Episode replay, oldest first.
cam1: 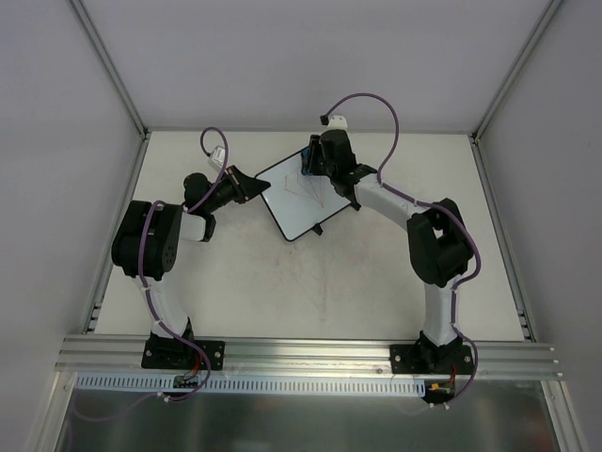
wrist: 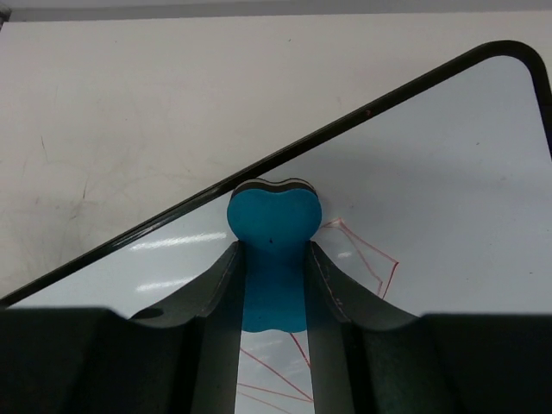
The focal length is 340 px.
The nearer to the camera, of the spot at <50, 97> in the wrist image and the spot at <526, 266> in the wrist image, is the spot at <526, 266> in the wrist image.
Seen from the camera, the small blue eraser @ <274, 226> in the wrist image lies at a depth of 143 millimetres.
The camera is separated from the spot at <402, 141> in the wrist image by 150 millimetres.
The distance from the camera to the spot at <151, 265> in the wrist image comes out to 171 millimetres.
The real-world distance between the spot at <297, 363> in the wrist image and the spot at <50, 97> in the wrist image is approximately 465 millimetres.
